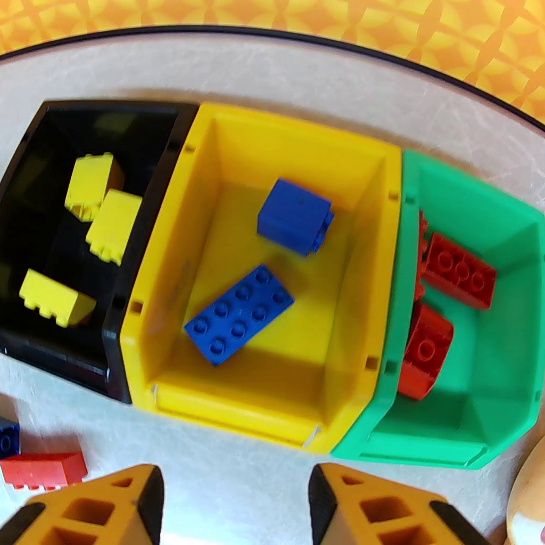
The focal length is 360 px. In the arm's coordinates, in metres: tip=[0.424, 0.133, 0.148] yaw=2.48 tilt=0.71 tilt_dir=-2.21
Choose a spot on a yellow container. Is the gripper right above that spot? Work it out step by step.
Yellow container: at (256, 410)
Spot straight below the gripper: (236, 425)
Offset right in the picture ≈ 0.011 m
Offset up in the picture ≈ 0.009 m
Picture right, in the arm's axes = (cos(yaw), sin(yaw)) = (cos(2.48), sin(2.48)) = (-0.789, 0.614)
Picture up, in the arm's axes = (-sin(yaw), cos(yaw)) = (-0.614, -0.789)
Move = offset right * picture right + offset up * picture up = 0.011 * (-0.789, 0.614) + 0.009 * (-0.614, -0.789) = (-0.014, 0.000) m
Goal = tip + move = (0.424, 0.133) + (-0.014, 0.000) = (0.410, 0.133) m
Distance to move = sqrt((-0.014)^2 + 0.000^2) = 0.014 m
Lined up (within 0.02 m)? 0.014 < 0.02, so yes
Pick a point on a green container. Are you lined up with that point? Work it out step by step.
Green container: at (512, 426)
Spot straight below the gripper: (236, 425)
Offset right in the picture ≈ 0.170 m
Offset up in the picture ≈ -0.018 m
Picture right, in the arm's axes = (cos(yaw), sin(yaw)) = (cos(2.48), sin(2.48)) = (-0.789, 0.614)
Picture up, in the arm's axes = (-sin(yaw), cos(yaw)) = (-0.614, -0.789)
Move = offset right * picture right + offset up * picture up = 0.170 * (-0.789, 0.614) + (-0.018) * (-0.614, -0.789) = (-0.123, 0.119) m
Goal = tip + move = (0.424, 0.133) + (-0.123, 0.119) = (0.301, 0.252) m
Distance to move = sqrt((-0.123)^2 + 0.119^2) = 0.171 m
Lined up (within 0.02 m)? 0.171 >= 0.02, so no
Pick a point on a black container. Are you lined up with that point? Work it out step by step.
Black container: at (44, 352)
Spot straight below the gripper: (236, 425)
Offset right in the picture ≈ -0.119 m
Offset up in the picture ≈ 0.038 m
Picture right, in the arm's axes = (cos(yaw), sin(yaw)) = (cos(2.48), sin(2.48)) = (-0.789, 0.614)
Picture up, in the arm's axes = (-sin(yaw), cos(yaw)) = (-0.614, -0.789)
Move = offset right * picture right + offset up * picture up = -0.119 * (-0.789, 0.614) + 0.038 * (-0.614, -0.789) = (0.071, -0.103) m
Goal = tip + move = (0.424, 0.133) + (0.071, -0.103) = (0.495, 0.030) m
Distance to move = sqrt(0.071^2 + (-0.103)^2) = 0.125 m
Lined up (within 0.02 m)? 0.125 >= 0.02, so no
